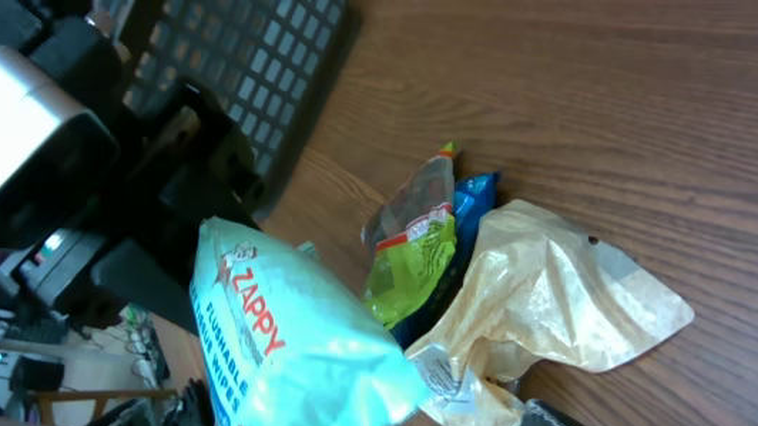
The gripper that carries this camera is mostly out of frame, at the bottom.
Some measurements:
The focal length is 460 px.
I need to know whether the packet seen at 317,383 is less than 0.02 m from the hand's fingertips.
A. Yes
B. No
A
